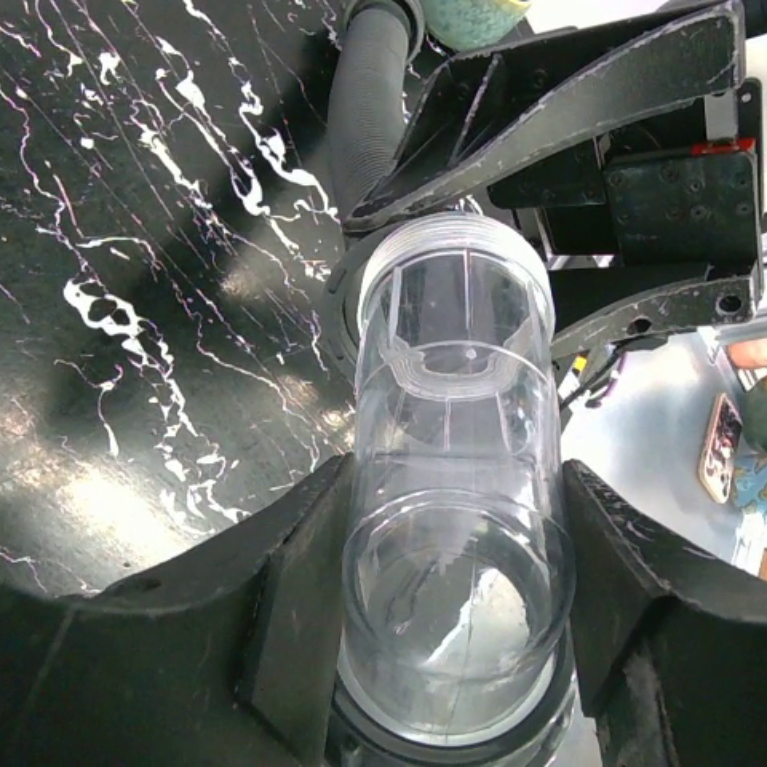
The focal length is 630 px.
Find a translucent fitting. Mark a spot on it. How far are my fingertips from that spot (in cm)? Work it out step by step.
Where the fingertips would meet: at (456, 470), depth ≈ 14.9 cm
Translucent fitting: at (459, 576), depth ≈ 11.0 cm
Ahead = object depth - fingertip depth = 11.0 - 14.9 = -3.9 cm
Right of the fingertips ≈ 0.1 cm
Down from the fingertips ≈ 1.4 cm
Straight-line distance = sqrt(ahead^2 + right^2 + down^2) = sqrt((-3.9)^2 + 0.1^2 + 1.4^2) = 4.1 cm
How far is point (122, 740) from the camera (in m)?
0.049
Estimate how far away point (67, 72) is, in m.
0.352
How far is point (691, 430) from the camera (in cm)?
82.7
